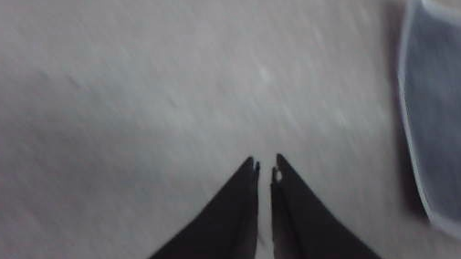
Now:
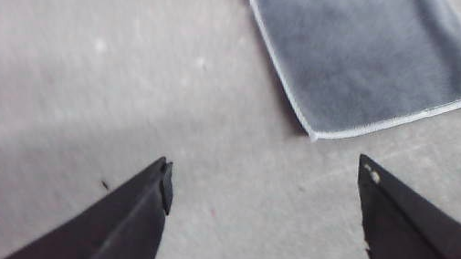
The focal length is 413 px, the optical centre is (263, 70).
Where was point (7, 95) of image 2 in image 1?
[188, 89]
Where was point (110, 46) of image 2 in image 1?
[272, 79]
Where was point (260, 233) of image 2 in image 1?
out of view
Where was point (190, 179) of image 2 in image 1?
hidden
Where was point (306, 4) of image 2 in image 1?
[447, 102]
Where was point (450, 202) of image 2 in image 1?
out of view
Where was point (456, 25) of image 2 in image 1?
out of view
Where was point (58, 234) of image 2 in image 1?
on the gripper
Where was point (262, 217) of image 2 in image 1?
out of view
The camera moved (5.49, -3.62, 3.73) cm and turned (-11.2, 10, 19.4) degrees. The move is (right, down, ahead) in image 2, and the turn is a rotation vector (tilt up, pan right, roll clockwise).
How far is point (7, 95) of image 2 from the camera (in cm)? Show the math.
Match in image 1: (188, 89)
Lens distortion: small
Corrected for the turn = (188, 89) rotated by (11.2, -10, -19.4) degrees = (108, 46)
Disparity in x = 108 - 7 = 101 px
Pixels from centre = 108 - 263 = -155 px
Depth = (focal length · move right - pixels from centre · move ahead) / disparity = (413 · 5.49 - (-155) · 3.73) / 101 = (2267.37 - (-578.15)) / 101 = 2845.52 / 101 = 28.2 cm
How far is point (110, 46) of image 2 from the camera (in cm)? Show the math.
Match in image 1: (272, 79)
Lens distortion: small
Corrected for the turn = (272, 79) rotated by (11.2, -10, -19.4) degrees = (189, 7)
Disparity in x = 189 - 110 = 79 px
Pixels from centre = 189 - 263 = -74 px
Depth = (focal length · move right - pixels from centre · move ahead) / disparity = (413 · 5.49 - (-74) · 3.73) / 79 = (2267.37 - (-276.02)) / 79 = 2543.39 / 79 = 32.2 cm
